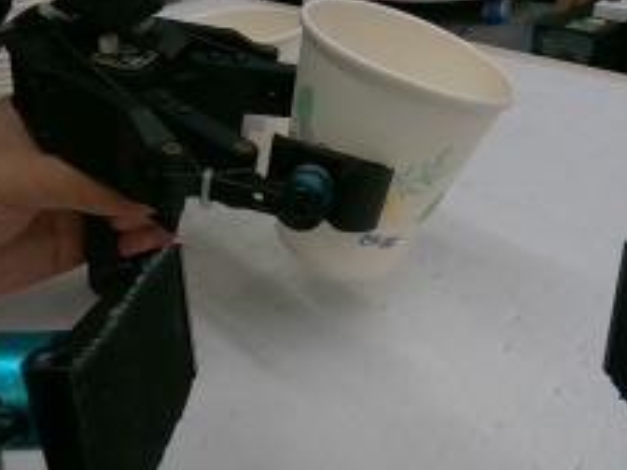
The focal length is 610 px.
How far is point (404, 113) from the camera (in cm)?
18.7
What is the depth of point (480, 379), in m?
0.227
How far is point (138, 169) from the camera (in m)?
0.184
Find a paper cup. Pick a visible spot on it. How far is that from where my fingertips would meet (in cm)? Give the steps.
Where the fingertips would meet: at (400, 351), depth ≈ 11.2 cm
Paper cup: at (404, 93), depth ≈ 18.3 cm
Forward = object depth − fingertip depth = 18.3 − 11.2 = 7.1 cm
Right of the fingertips ≈ 0.7 cm
Down from the fingertips ≈ -7.3 cm
Total distance = √(forward² + right² + down²) = √(7.1² + 0.7² + (-7.3)²) = 10.2 cm
